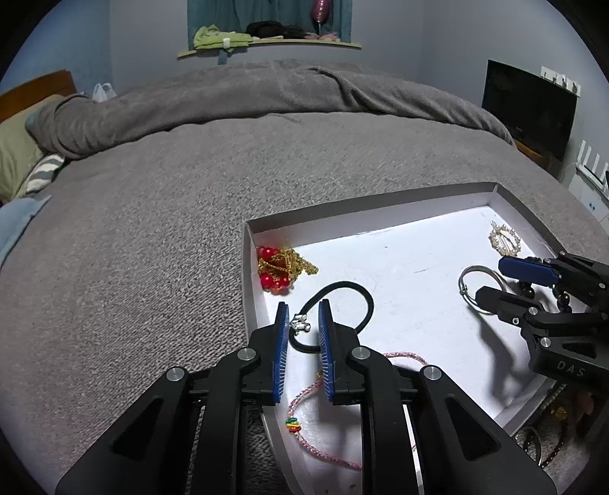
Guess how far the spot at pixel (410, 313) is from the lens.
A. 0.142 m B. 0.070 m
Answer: A
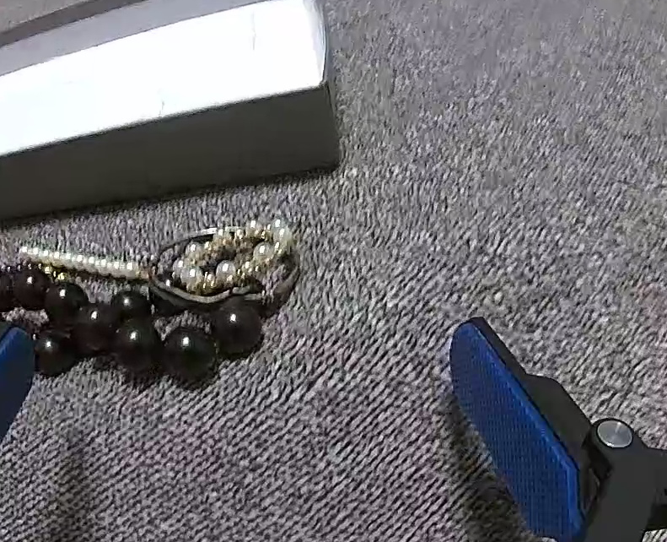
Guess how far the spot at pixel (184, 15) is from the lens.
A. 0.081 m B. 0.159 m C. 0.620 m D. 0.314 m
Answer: D
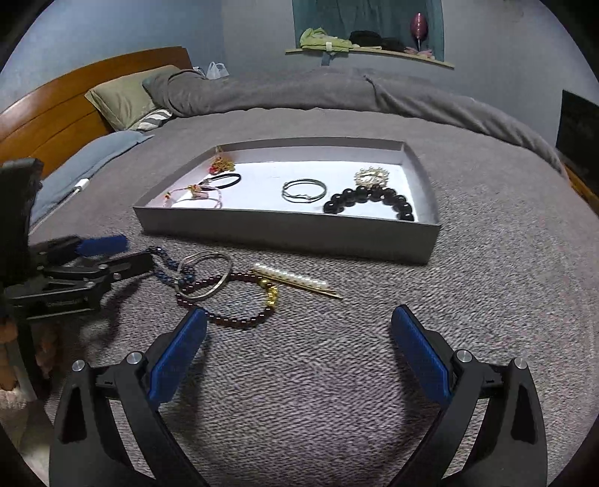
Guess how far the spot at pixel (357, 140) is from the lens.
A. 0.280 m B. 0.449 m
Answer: A
